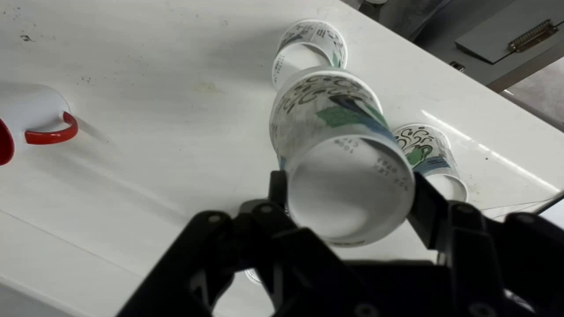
How far is pixel 521,64 from where the picture was taken? -> Roughly 41.6 centimetres.
Let me know the depth of pixel 6,29. -> Roughly 44.5 centimetres.
Is pixel 167,114 at a shallower depth than pixel 358,20? -> No.
I need to know which is nearer the camera, pixel 168,246 or pixel 446,186. -> Pixel 446,186.
At what distance from the camera does pixel 40,163 appear? -> Roughly 54.1 centimetres.
How far apart, point to point, are pixel 358,20 and pixel 6,29? -> Roughly 47.4 centimetres.
